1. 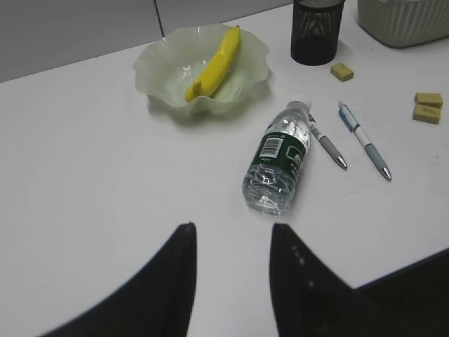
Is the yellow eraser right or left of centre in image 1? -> Right.
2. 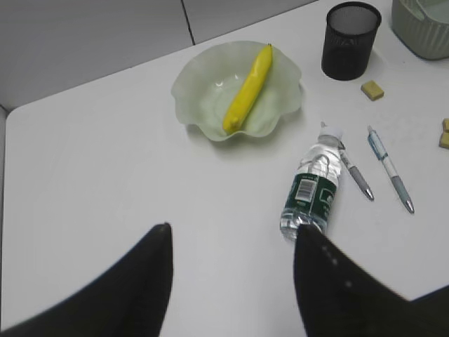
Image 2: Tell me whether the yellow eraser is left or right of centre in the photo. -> Right.
